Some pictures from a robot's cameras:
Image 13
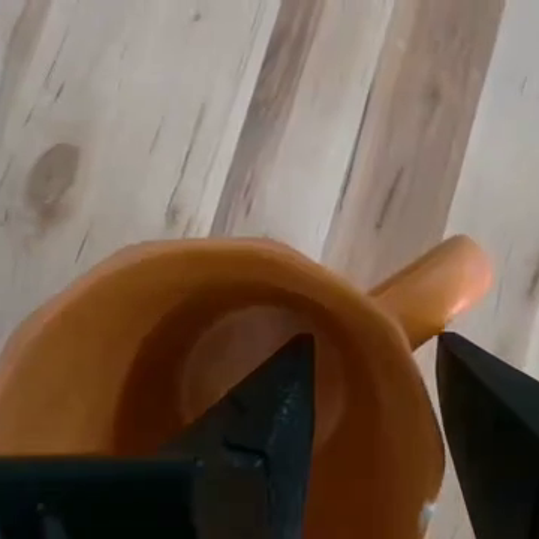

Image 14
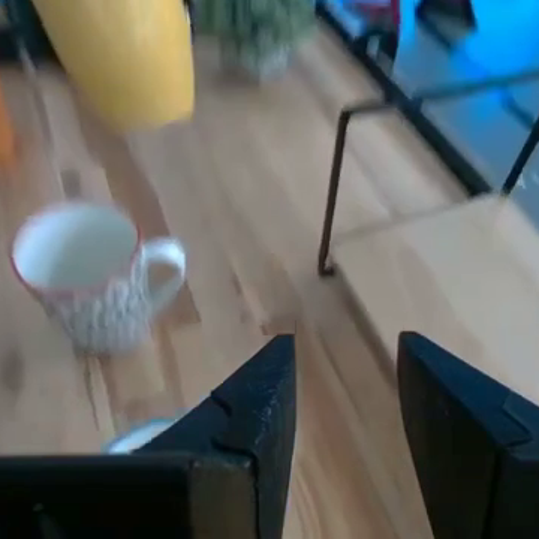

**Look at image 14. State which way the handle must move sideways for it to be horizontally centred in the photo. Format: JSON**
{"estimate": "right"}

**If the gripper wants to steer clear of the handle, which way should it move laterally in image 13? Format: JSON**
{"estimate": "left"}

